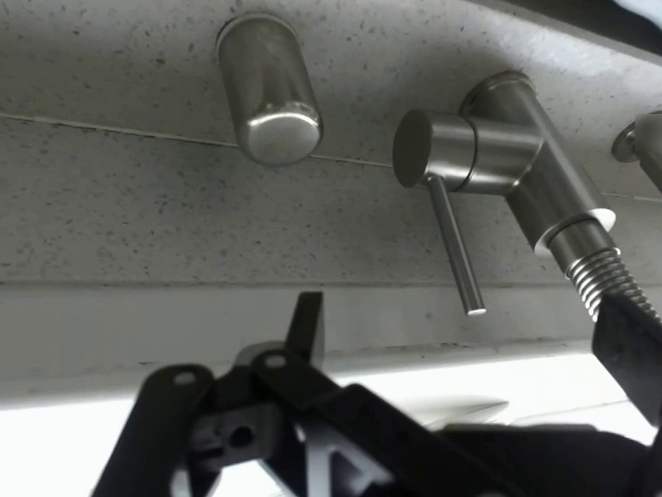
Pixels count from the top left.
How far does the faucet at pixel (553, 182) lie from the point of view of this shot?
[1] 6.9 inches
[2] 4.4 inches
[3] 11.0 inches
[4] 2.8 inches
[3] 11.0 inches
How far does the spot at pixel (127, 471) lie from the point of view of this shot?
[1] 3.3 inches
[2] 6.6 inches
[1] 3.3 inches
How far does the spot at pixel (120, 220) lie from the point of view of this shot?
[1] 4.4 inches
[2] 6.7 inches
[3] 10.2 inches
[3] 10.2 inches
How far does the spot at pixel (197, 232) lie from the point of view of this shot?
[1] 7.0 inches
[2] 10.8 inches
[2] 10.8 inches
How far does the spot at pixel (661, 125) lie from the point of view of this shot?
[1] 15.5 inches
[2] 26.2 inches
[1] 15.5 inches
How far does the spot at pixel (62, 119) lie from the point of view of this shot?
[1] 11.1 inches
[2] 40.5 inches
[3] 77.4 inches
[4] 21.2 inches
[1] 11.1 inches
